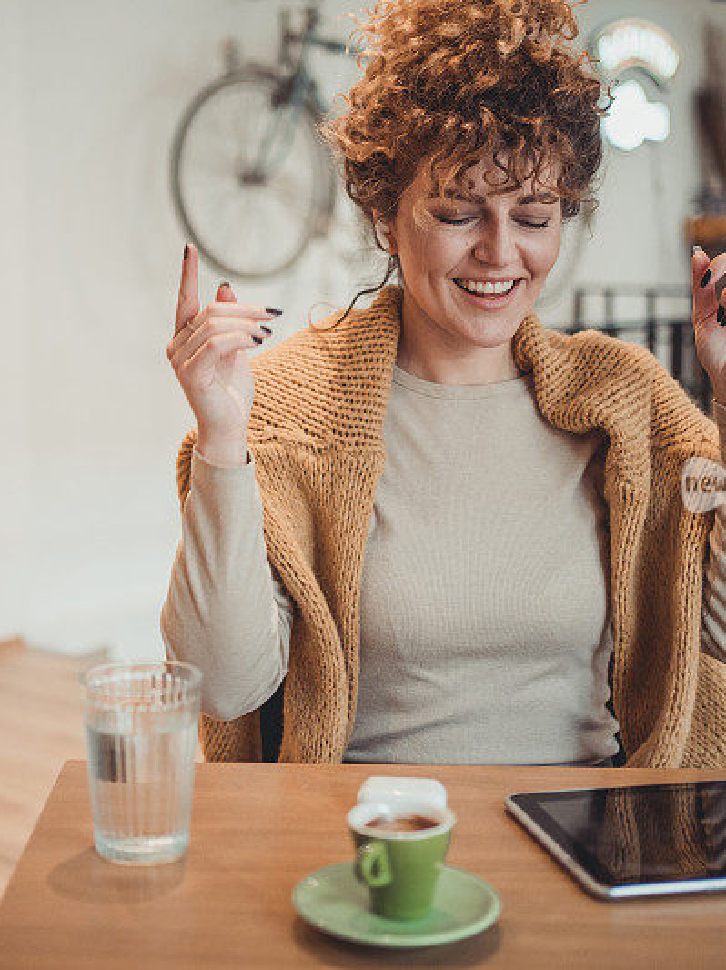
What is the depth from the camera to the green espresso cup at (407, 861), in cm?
76.4
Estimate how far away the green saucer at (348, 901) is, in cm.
78.1
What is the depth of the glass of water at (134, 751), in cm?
86.9
